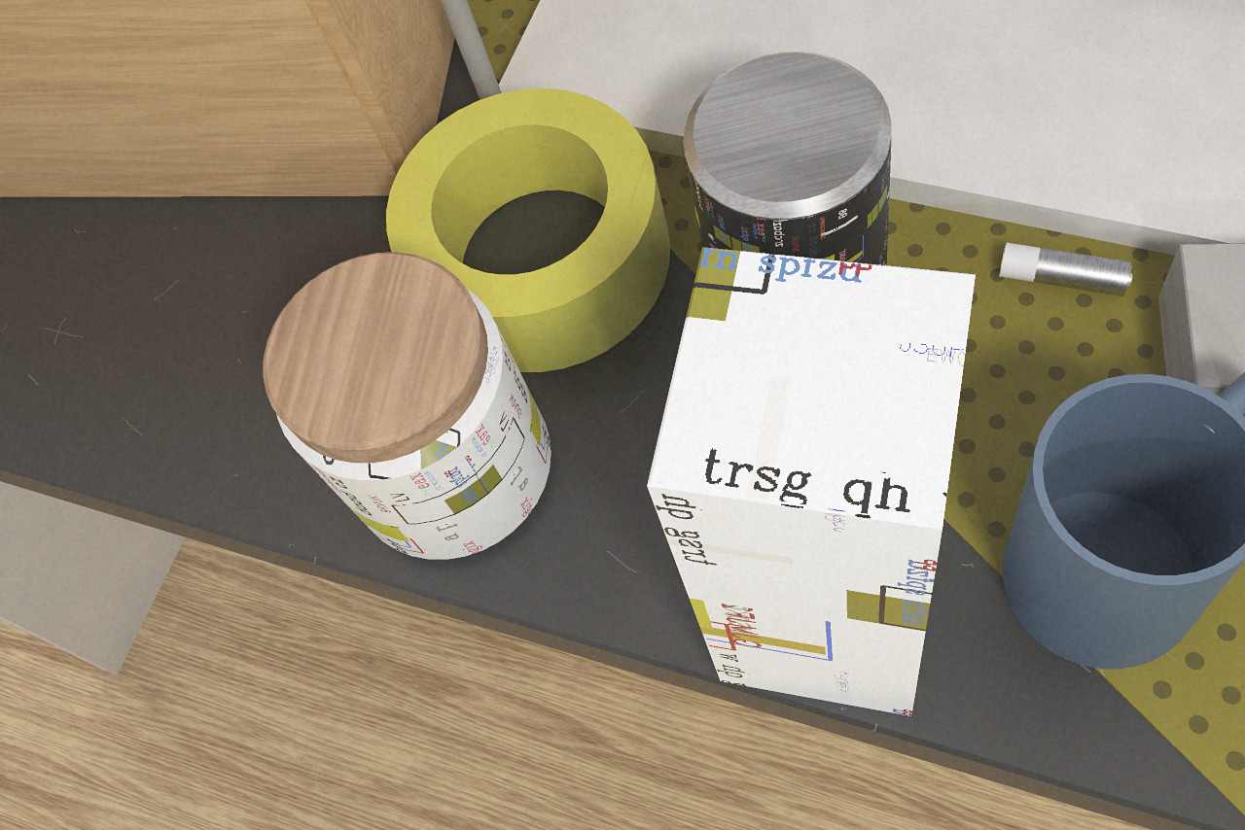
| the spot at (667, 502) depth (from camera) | 32 centimetres |
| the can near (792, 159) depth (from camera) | 45 centimetres |
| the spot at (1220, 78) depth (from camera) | 55 centimetres |
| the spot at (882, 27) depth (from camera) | 59 centimetres |
